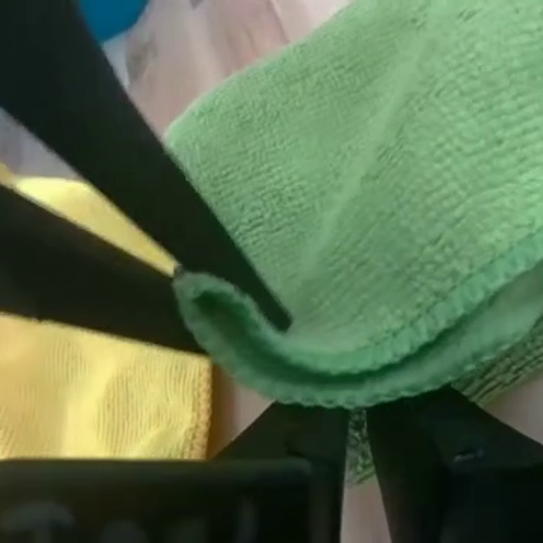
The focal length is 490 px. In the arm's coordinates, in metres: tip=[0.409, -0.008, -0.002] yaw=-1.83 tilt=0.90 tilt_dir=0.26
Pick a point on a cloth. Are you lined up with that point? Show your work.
Cloth: pixel (9, 386)
Spot straight below the gripper: (355, 357)
Error right in the image ≈ -0.140 m
Error up in the image ≈ 0.004 m
Image right, in the arm's axes = (cos(yaw), sin(yaw)) = (cos(-1.83), sin(-1.83)) = (-0.256, -0.967)
Image up, in the arm's axes = (-sin(yaw), cos(yaw)) = (0.967, -0.256)
Move = error right × image right + error up × image up = -0.140 × (-0.256, -0.967) + 0.004 × (0.967, -0.256) = (0.040, 0.134) m
New position = tip + move = (0.409, -0.008) + (0.040, 0.134) = (0.449, 0.126) m
Distance to move = √(0.040² + 0.134²) = 0.140 m
Lined up (within 0.02 m)? 0.140 ≥ 0.02, so no
